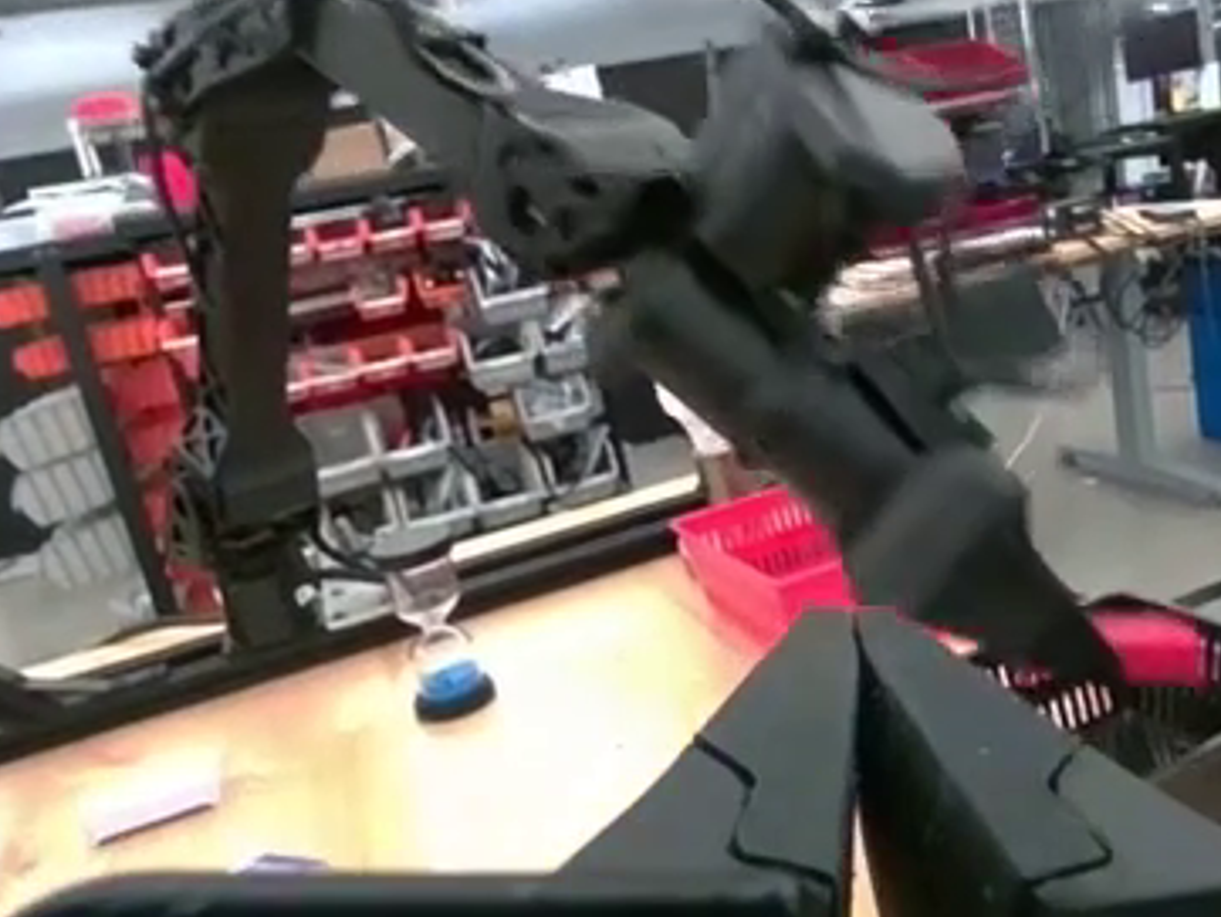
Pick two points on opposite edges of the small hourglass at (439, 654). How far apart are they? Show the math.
Physical size ≈ 8.5 cm
Edge pixels: (412, 567), (459, 715)
Size in pixels = √((459 − 412)² + (715 − 567)²) = 155 px
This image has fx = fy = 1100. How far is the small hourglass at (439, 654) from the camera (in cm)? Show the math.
Distance = focal length × physical size ÷ size in pixels = 1100 × 8.5 ÷ 155 = 60.3 cm
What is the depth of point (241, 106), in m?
0.511
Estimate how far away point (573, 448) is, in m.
2.406
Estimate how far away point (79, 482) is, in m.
2.509
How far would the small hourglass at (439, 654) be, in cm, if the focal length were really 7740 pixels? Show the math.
Distance = focal length × physical size ÷ size in pixels = 7740 × 8.5 ÷ 155 = 424.5 cm
